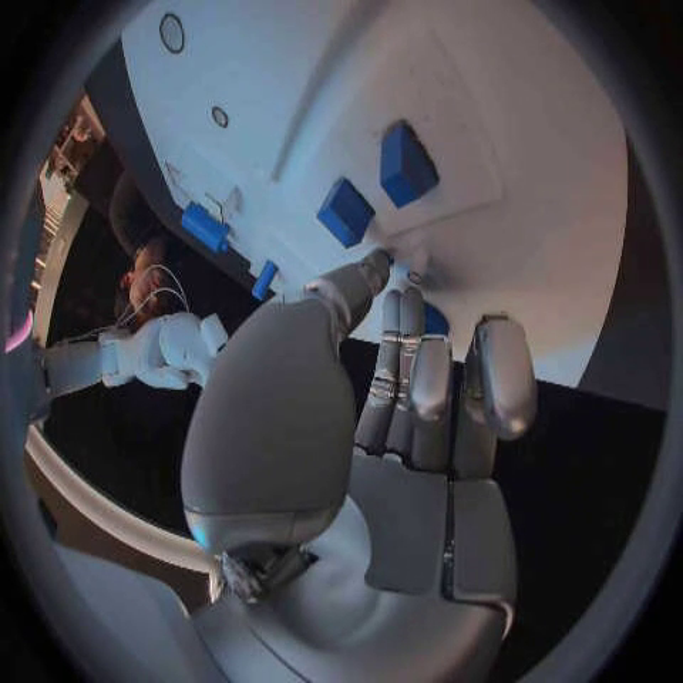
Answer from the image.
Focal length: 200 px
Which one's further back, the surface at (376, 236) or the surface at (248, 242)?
the surface at (248, 242)
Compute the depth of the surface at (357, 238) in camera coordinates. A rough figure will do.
80 millimetres
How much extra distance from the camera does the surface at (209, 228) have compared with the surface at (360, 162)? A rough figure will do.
115 millimetres
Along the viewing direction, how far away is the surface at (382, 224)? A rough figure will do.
86 millimetres
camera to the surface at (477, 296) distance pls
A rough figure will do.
98 millimetres
